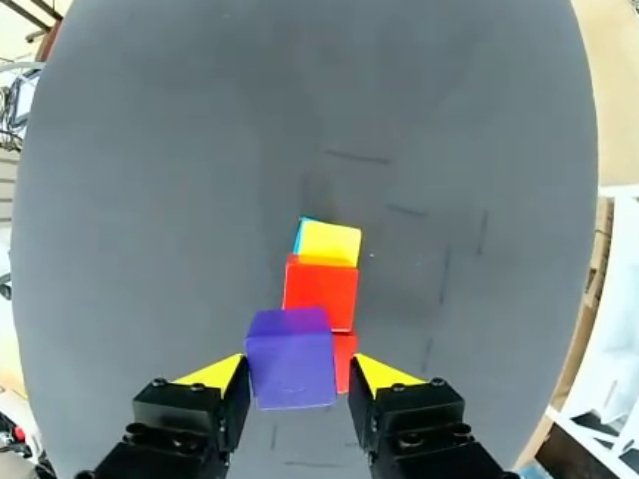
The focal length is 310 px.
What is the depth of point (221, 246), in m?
0.24
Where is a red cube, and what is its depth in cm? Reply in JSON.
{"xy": [324, 285], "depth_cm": 13.1}
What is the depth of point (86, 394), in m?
0.25
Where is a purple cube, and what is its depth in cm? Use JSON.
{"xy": [289, 344], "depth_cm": 9.6}
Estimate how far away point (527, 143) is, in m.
0.24
